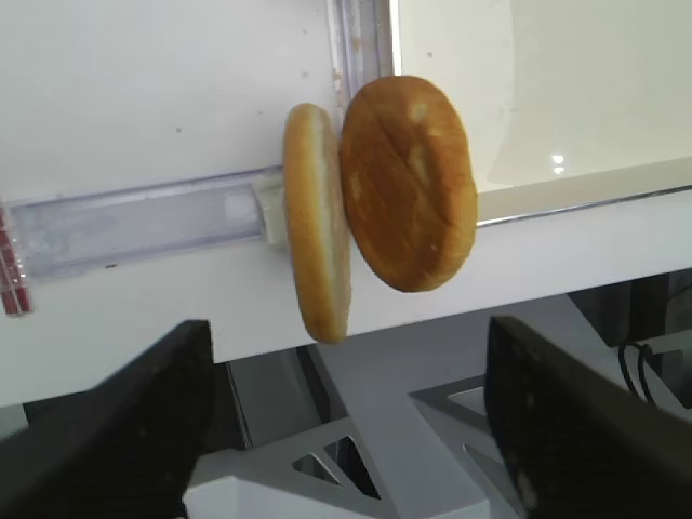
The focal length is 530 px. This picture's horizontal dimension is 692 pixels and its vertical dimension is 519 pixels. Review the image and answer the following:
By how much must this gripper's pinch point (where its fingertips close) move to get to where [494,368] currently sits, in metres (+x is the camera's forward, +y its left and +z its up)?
(-0.008, -0.030, -0.001)

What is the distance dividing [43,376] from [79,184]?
0.099 meters

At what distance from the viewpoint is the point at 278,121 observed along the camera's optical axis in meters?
0.251

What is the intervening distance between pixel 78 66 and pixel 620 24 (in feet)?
0.853

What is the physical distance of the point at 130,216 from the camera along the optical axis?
248 millimetres

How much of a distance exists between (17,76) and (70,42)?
26 millimetres

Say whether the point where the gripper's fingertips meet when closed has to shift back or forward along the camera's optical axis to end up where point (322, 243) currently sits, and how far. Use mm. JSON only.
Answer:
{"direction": "forward", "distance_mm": 49}

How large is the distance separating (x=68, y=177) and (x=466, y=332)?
0.468 metres

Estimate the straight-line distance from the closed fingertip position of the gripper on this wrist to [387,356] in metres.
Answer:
0.477

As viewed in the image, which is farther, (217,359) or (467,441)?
(467,441)

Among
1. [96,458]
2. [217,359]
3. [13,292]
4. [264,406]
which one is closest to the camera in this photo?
[96,458]

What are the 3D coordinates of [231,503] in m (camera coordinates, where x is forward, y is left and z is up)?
(0.279, 0.060, -0.141)

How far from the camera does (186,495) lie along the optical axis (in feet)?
0.878

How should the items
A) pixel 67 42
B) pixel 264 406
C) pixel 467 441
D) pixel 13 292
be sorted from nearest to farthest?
pixel 67 42 → pixel 13 292 → pixel 467 441 → pixel 264 406

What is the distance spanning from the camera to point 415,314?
0.985ft

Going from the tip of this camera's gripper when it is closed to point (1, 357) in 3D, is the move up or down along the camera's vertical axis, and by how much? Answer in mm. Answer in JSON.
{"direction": "down", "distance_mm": 31}

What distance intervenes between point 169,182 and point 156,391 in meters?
0.174

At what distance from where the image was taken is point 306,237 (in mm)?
170

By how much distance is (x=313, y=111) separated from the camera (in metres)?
0.190

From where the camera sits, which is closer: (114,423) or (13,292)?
(114,423)

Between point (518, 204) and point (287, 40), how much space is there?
0.459 ft

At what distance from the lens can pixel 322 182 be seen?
17.2cm

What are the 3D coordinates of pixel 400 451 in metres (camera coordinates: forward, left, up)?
(0.488, -0.049, -0.199)

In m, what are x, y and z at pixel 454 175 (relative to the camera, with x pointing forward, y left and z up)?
(0.179, -0.036, 0.020)

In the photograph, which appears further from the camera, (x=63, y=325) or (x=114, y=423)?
(x=63, y=325)

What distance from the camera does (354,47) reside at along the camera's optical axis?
9.79 inches

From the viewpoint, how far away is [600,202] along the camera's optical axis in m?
0.273
